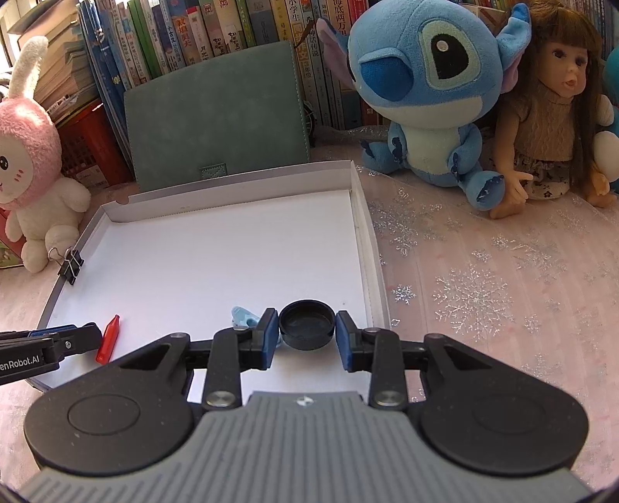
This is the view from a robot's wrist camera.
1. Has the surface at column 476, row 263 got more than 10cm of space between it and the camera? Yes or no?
yes
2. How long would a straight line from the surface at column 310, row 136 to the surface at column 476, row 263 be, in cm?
~24.0cm
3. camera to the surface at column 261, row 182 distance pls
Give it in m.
~0.268m
